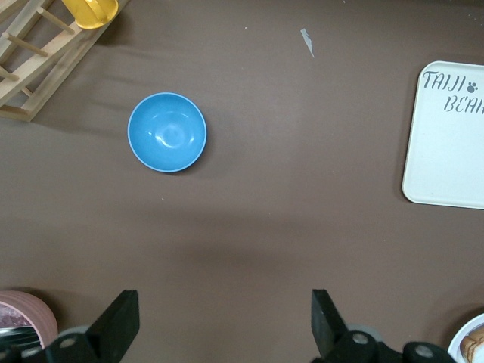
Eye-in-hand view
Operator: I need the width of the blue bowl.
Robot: 5.2 inches
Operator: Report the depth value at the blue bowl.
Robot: 21.0 inches
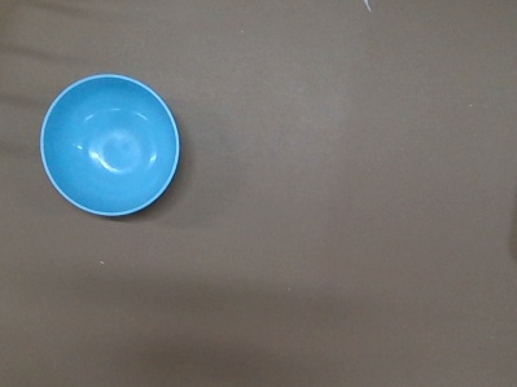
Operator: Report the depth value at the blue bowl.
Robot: 20.3 inches
